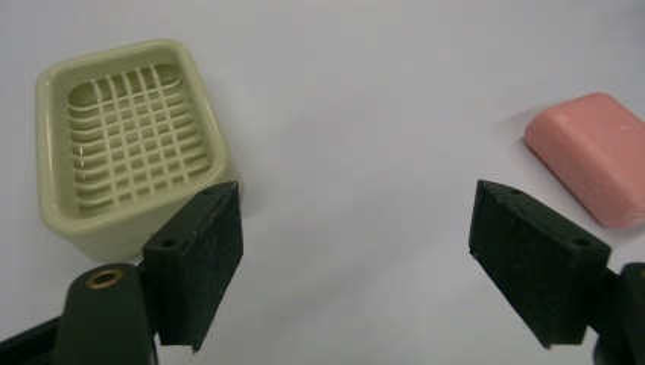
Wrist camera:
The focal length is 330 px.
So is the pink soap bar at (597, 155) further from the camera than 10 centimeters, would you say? Yes
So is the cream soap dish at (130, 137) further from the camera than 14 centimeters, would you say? Yes
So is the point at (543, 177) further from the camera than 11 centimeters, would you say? Yes
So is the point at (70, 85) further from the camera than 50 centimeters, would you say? No
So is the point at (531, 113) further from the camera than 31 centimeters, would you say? No
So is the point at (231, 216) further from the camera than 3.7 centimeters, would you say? Yes
